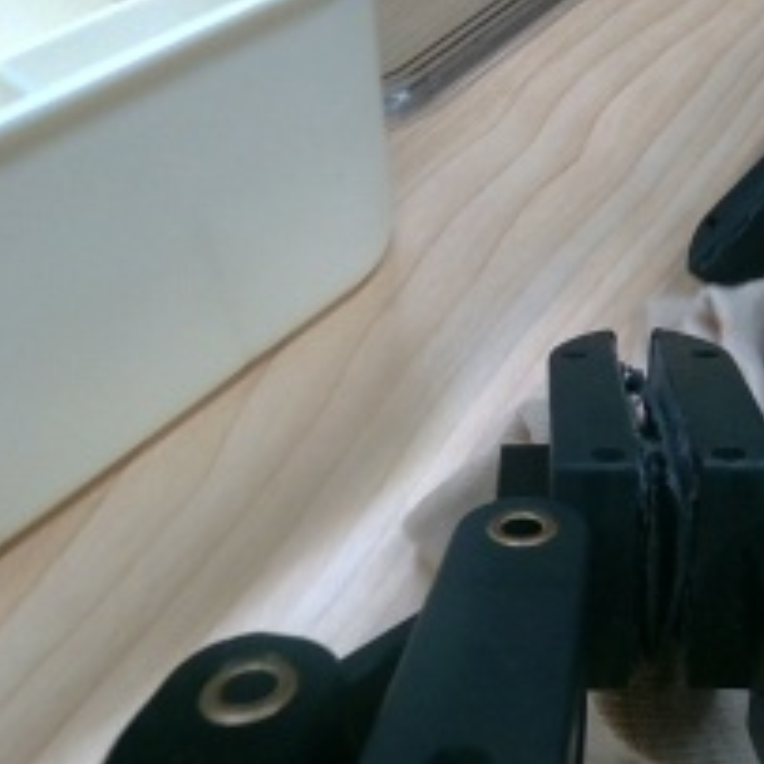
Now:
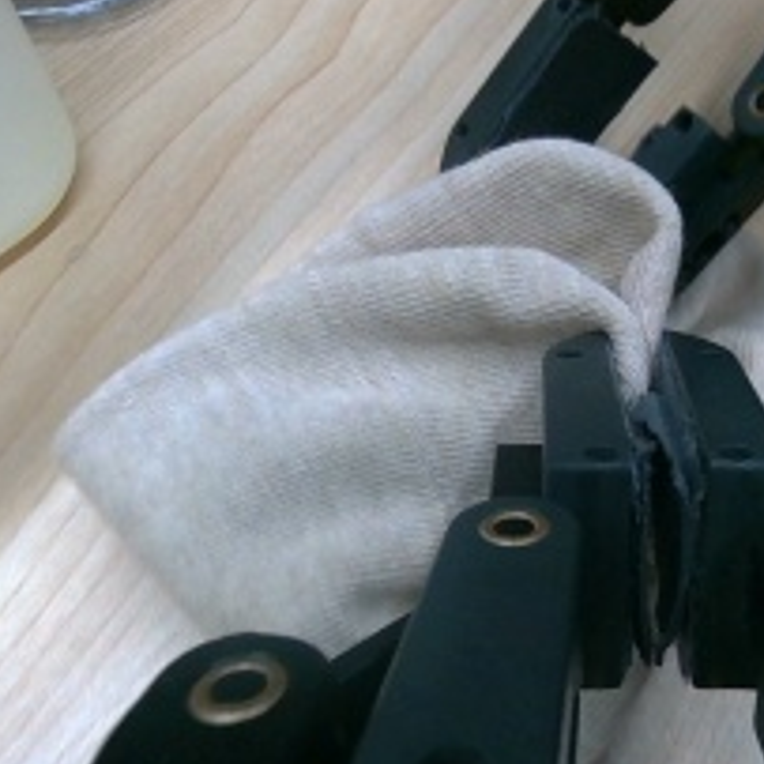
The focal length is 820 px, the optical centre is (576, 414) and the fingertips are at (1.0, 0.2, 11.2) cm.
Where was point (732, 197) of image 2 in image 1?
out of view
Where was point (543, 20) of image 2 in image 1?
out of view
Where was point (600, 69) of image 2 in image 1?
out of view
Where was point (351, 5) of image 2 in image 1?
[589, 116]
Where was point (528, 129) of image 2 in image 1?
out of view
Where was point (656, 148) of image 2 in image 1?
out of view
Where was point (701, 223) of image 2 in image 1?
out of view
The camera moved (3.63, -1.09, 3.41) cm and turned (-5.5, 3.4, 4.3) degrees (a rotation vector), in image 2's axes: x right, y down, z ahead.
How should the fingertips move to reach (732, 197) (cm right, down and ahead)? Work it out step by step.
Match in image 1: out of view, so can't triangulate
Depth by eye ≈ 12.1 cm
Right of the camera = (x - centre x) * depth / focal length = (732 - 576) * 12.1 / 820 = 2.3 cm
Down from the camera = (y - centre y) * depth / focal length = (197 - 414) * 12.1 / 820 = -3.2 cm
Offset = (right, down, depth) - fingertips = (2.3, -3.2, 12.1) - (1.0, 0.2, 11.2) = (1.3, -3.4, 0.9) cm
Between the fingers? no
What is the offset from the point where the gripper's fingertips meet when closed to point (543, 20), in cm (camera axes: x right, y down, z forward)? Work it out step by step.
Match in image 1: out of view, so can't triangulate
Depth by eye ≈ 13.6 cm
Right of the camera = (x - centre x) * depth / focal length = (543 - 576) * 13.6 / 820 = -0.5 cm
Down from the camera = (y - centre y) * depth / focal length = (20 - 414) * 13.6 / 820 = -6.5 cm
Offset = (right, down, depth) - fingertips = (-0.5, -6.5, 13.6) - (1.0, 0.2, 11.2) = (-1.5, -6.7, 2.4) cm
Between the fingers? no
